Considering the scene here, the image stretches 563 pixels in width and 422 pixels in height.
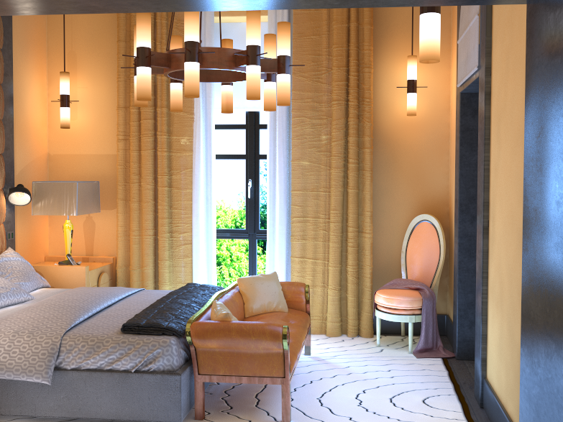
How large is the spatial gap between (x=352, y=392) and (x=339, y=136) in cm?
237

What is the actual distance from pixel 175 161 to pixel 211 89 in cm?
76

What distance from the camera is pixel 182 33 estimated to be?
5.96 metres

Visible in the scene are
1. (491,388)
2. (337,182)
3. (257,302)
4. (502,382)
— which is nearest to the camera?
(502,382)

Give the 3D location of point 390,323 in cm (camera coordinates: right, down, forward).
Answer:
(102, 106, 600)

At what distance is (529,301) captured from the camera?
2.18m

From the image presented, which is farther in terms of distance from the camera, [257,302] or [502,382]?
[257,302]

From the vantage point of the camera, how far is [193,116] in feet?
19.7

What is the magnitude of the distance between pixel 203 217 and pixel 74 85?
72.3 inches

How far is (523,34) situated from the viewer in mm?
3173

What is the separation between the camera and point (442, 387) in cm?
446

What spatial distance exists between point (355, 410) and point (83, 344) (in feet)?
5.64

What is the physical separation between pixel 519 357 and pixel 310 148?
3.11 meters

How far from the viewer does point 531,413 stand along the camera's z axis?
84.4 inches

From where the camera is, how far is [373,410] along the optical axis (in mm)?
4049

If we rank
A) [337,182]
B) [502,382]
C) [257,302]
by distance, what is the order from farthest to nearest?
1. [337,182]
2. [257,302]
3. [502,382]

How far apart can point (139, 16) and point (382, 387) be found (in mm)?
2935

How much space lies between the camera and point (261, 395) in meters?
4.32

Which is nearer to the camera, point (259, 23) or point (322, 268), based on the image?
point (259, 23)

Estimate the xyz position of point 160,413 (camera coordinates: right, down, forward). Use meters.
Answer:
(-0.70, 1.18, 3.76)

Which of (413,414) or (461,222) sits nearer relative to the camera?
(413,414)

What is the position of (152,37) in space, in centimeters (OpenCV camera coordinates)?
(-121, -162, 596)

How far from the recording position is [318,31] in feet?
19.0
